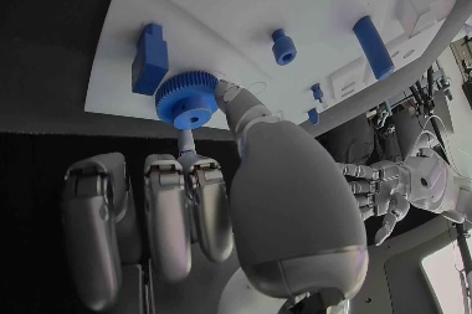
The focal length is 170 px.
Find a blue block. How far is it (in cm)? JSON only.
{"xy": [149, 58], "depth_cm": 6.6}
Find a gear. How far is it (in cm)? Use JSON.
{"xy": [188, 98], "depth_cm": 12.4}
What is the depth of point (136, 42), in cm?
7.9
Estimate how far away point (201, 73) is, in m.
0.119
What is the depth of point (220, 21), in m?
0.069
